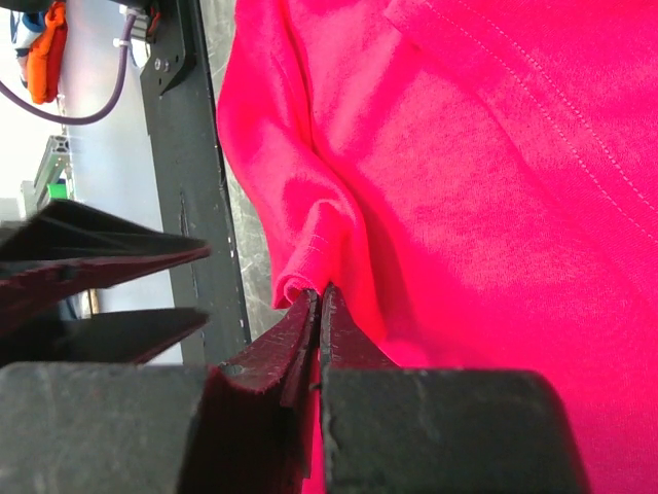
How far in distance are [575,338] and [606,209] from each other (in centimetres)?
4.4

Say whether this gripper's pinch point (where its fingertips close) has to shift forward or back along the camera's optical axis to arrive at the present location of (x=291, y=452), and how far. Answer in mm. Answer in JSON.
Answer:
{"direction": "back", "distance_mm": 85}

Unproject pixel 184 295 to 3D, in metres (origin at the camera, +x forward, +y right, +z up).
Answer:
(0.365, -0.138, -0.046)

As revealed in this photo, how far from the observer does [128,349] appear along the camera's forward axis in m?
0.212

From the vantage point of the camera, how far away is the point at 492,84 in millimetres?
146

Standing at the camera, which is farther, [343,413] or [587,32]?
[587,32]

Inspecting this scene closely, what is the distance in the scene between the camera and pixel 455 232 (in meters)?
0.166

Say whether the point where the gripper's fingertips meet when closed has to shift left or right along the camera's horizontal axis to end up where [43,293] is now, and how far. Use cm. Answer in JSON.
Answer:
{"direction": "left", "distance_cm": 10.8}

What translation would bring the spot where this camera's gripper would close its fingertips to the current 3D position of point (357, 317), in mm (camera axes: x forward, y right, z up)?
(30, 14, -14)

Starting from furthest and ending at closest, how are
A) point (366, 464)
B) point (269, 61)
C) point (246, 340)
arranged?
point (246, 340) → point (269, 61) → point (366, 464)

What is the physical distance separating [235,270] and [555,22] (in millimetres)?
247

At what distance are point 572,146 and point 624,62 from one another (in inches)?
1.02

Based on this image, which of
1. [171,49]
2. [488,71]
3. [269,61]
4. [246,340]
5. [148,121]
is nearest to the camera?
[488,71]

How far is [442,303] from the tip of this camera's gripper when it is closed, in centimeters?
5.6

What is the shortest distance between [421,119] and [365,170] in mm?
37

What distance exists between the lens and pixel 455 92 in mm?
161

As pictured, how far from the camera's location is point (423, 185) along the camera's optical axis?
176 millimetres

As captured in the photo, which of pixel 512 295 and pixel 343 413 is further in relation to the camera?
pixel 512 295

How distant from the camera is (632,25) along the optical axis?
0.113m

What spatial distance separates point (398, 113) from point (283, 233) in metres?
0.078

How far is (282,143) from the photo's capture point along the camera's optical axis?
0.211 meters

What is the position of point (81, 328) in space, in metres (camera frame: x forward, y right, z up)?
(0.221, -0.141, -0.046)

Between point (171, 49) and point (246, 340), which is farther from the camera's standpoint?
point (171, 49)

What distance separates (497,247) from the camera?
0.153 metres

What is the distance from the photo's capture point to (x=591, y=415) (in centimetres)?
13.2

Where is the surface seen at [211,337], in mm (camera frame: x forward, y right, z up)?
(334, -104, -76)

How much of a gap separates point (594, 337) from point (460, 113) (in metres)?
0.094
